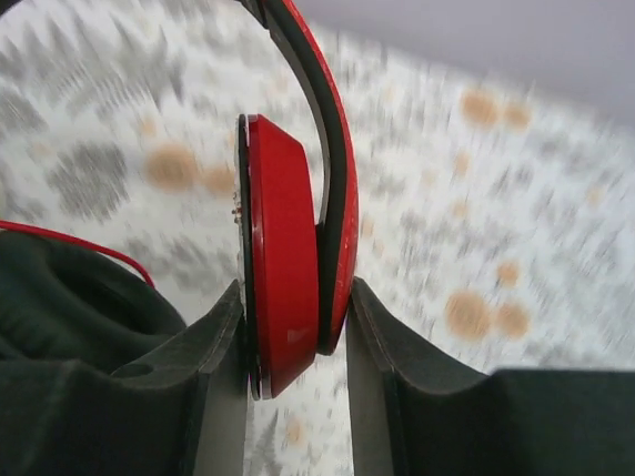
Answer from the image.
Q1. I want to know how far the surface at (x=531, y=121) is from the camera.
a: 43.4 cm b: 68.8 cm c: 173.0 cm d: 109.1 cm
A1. a

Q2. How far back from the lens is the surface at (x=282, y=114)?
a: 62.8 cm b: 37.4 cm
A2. b

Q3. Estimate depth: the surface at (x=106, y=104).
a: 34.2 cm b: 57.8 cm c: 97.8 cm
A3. a

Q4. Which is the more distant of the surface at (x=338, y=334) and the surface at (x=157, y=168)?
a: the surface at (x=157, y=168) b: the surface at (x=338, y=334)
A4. a

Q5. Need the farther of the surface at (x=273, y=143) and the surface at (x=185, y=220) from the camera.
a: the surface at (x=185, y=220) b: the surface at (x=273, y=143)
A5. a

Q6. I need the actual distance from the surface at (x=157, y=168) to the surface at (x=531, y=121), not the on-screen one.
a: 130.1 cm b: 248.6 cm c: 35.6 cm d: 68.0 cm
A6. c

